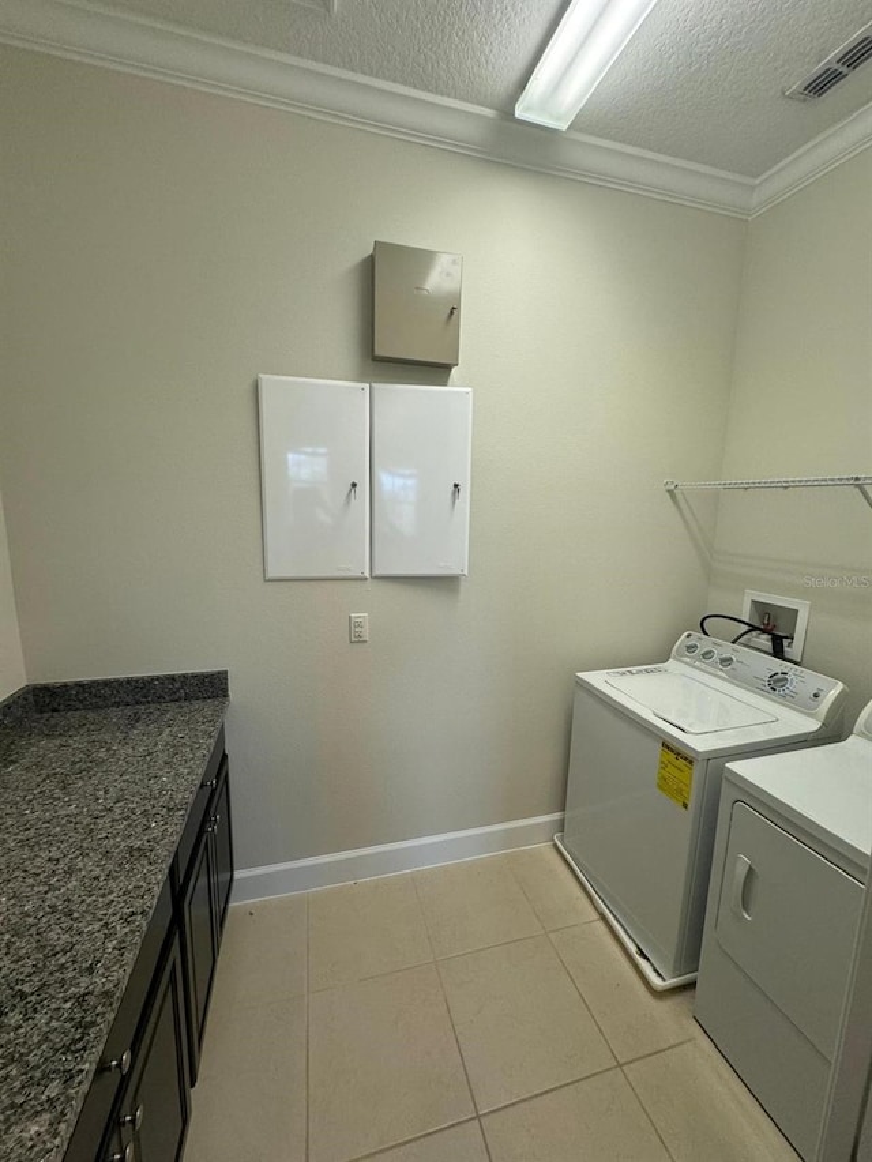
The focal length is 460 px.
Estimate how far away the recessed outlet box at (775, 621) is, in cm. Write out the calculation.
Edge pixels: (742, 614), (807, 627)
True span ≈ 26.8 cm
Apparent span = √((807 - 742)² + (627 - 614)²) = 66 px
Depth = focal length · true span / apparent span = 460 · 26.8 / 66 = 186.8 cm
